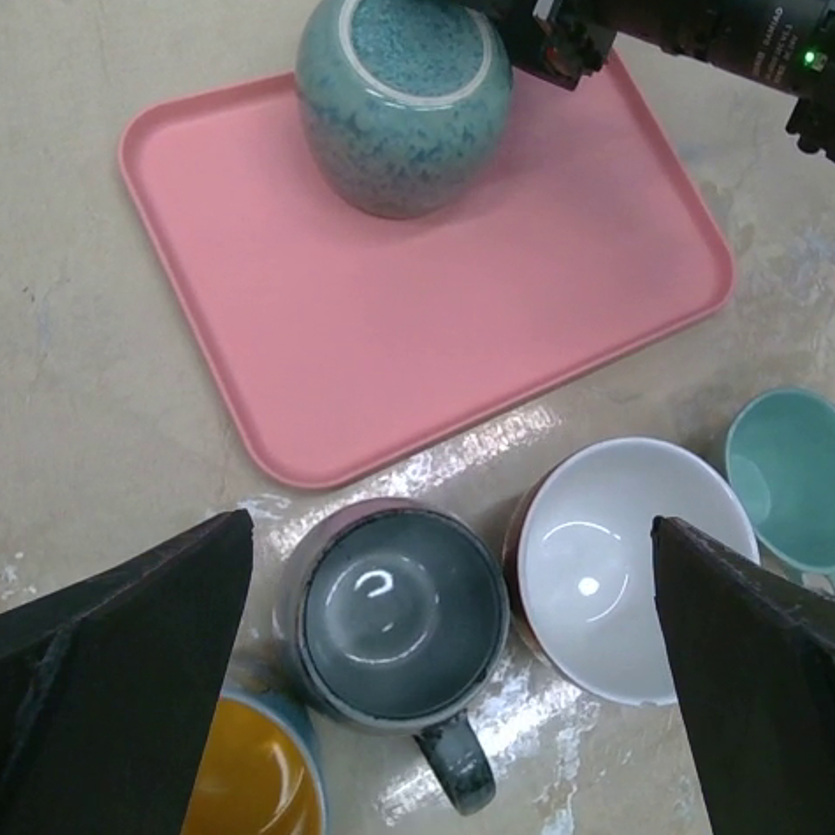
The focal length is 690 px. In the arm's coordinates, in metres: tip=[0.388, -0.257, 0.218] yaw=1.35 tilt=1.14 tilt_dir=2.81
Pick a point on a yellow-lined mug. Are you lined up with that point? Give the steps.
Yellow-lined mug: at (259, 783)
Spot straight below the gripper: (376, 582)
Offset right in the picture ≈ -0.046 m
Offset up in the picture ≈ -0.086 m
Picture right, in the arm's axes = (cos(yaw), sin(yaw)) = (cos(1.35), sin(1.35)) = (0.219, 0.976)
Picture up, in the arm's axes = (-sin(yaw), cos(yaw)) = (-0.976, 0.219)
Move = offset right × picture right + offset up × picture up = -0.046 × (0.219, 0.976) + (-0.086) × (-0.976, 0.219) = (0.074, -0.064) m
New position = tip + move = (0.388, -0.257) + (0.074, -0.064) = (0.462, -0.321) m
Length of the move = √(0.074² + (-0.064)²) = 0.098 m
Lined up (within 0.02 m)? 0.098 ≥ 0.02, so no
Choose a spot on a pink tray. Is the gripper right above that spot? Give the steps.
Pink tray: at (361, 338)
Spot straight below the gripper: (376, 582)
Offset right in the picture ≈ -0.013 m
Offset up in the picture ≈ 0.125 m
Picture right, in the arm's axes = (cos(yaw), sin(yaw)) = (cos(1.35), sin(1.35)) = (0.219, 0.976)
Picture up, in the arm's axes = (-sin(yaw), cos(yaw)) = (-0.976, 0.219)
Move = offset right × picture right + offset up × picture up = -0.013 × (0.219, 0.976) + 0.125 × (-0.976, 0.219) = (-0.125, 0.015) m
New position = tip + move = (0.388, -0.257) + (-0.125, 0.015) = (0.263, -0.242) m
Length of the move = √((-0.125)² + 0.015²) = 0.126 m
Lined up (within 0.02 m)? 0.126 ≥ 0.02, so no
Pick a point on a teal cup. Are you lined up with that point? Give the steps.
Teal cup: at (802, 475)
Spot straight below the gripper: (376, 582)
Offset right in the picture ≈ 0.232 m
Offset up in the picture ≈ 0.059 m
Picture right, in the arm's axes = (cos(yaw), sin(yaw)) = (cos(1.35), sin(1.35)) = (0.219, 0.976)
Picture up, in the arm's axes = (-sin(yaw), cos(yaw)) = (-0.976, 0.219)
Move = offset right × picture right + offset up × picture up = 0.232 × (0.219, 0.976) + 0.059 × (-0.976, 0.219) = (-0.007, 0.239) m
New position = tip + move = (0.388, -0.257) + (-0.007, 0.239) = (0.381, -0.018) m
Length of the move = √((-0.007)² + 0.239²) = 0.239 m
Lined up (within 0.02 m)? 0.239 ≥ 0.02, so no
